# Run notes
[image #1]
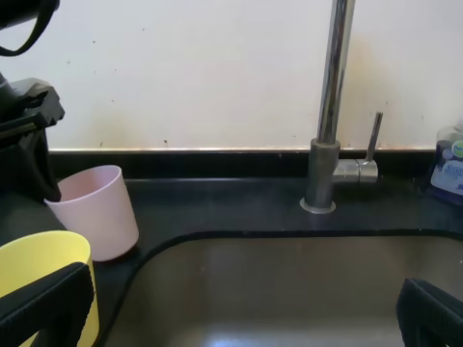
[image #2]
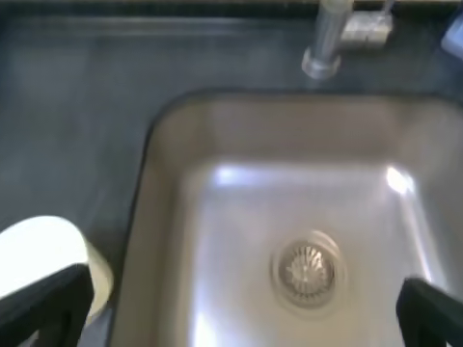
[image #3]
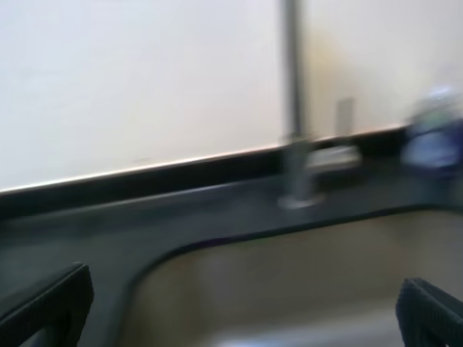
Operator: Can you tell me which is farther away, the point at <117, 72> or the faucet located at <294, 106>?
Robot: The point at <117, 72>
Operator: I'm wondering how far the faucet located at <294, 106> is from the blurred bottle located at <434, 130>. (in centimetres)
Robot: 21.1 cm
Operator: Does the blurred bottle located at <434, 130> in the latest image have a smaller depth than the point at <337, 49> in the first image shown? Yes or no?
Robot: No
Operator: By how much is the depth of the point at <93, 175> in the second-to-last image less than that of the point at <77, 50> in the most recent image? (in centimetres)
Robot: 7.6 cm
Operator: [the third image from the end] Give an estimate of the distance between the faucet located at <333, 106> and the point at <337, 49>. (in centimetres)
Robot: 6.4 cm
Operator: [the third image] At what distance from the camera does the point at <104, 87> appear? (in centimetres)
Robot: 45.0 cm
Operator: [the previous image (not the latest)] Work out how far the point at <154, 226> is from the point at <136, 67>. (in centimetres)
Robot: 21.4 cm
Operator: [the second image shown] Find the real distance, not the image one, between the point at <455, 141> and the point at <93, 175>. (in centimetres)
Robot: 46.6 cm
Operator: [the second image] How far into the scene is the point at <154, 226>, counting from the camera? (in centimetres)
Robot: 38.1 cm
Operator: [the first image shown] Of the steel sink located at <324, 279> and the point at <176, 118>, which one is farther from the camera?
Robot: The point at <176, 118>
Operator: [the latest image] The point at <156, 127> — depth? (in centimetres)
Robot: 47.9 cm
